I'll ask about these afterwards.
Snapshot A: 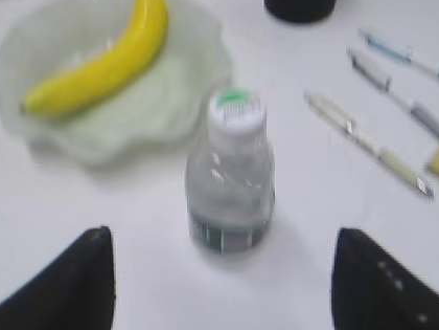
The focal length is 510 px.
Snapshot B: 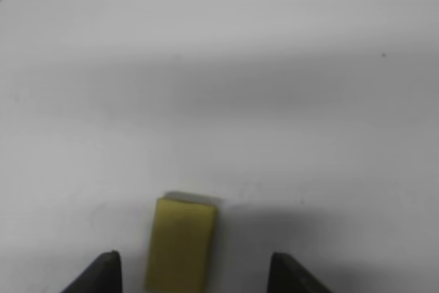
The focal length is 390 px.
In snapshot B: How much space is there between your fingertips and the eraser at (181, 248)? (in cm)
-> 1.5 cm
